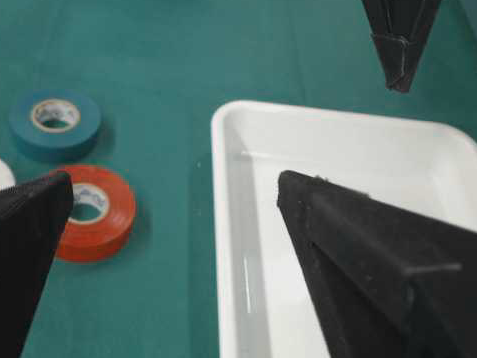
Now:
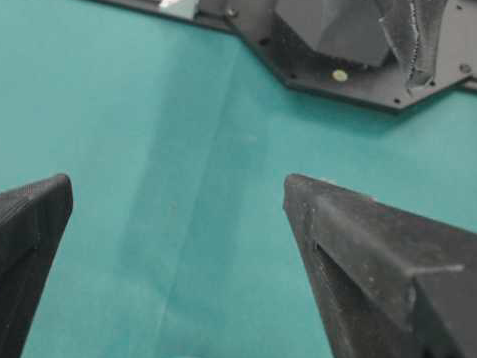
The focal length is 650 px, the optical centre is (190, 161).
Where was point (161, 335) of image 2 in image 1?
[35, 85]
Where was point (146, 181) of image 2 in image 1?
[17, 13]
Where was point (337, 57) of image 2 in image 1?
out of view
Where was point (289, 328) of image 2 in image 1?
[122, 79]
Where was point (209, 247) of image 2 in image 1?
[64, 43]
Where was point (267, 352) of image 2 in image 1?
[108, 90]
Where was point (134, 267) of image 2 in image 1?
[13, 54]
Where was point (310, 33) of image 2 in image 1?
out of view
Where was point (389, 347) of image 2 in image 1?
on the gripper
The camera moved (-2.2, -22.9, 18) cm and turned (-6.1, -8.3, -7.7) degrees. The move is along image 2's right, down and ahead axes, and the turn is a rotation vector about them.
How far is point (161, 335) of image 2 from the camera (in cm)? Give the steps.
Match in image 1: (35, 85)
Lens distortion: small
Corrected for the turn = (35, 85) rotated by (6.1, 8.3, 7.7) degrees = (146, 2)
Disparity in y = 2 − 335 = -333 px
Pixels from centre = 2 − 161 = -159 px
Depth = (focal length × move down − pixels from centre × move ahead) / disparity = (650 × (-22.9) − (-159) × 18) / (-333) = (-14885 − (-2862)) / (-333) = -12023 / (-333) = 36.1 cm
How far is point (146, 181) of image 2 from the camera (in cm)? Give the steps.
Match in image 1: (17, 13)
Lens distortion: small
Corrected for the turn = (17, 13) rotated by (6.1, 8.3, 7.7) degrees = (137, -73)
Disparity in y = -73 − 181 = -254 px
Pixels from centre = -73 − 161 = -234 px
Depth = (focal length × move down − pixels from centre × move ahead) / disparity = (650 × (-22.9) − (-234) × 18) / (-254) = (-14885 − (-4212)) / (-254) = -10673 / (-254) = 42.0 cm
